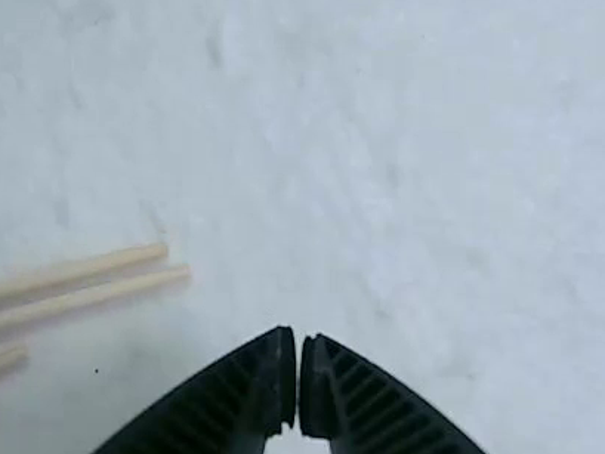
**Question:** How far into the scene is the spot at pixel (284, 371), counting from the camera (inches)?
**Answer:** 5.0 inches

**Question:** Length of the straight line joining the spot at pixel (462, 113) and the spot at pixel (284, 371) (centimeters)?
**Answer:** 10.9 centimeters

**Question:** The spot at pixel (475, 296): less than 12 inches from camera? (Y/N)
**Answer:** Y

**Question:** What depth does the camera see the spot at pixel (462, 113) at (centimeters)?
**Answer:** 20.2 centimeters

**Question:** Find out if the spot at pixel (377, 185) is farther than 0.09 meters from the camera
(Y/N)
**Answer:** Y

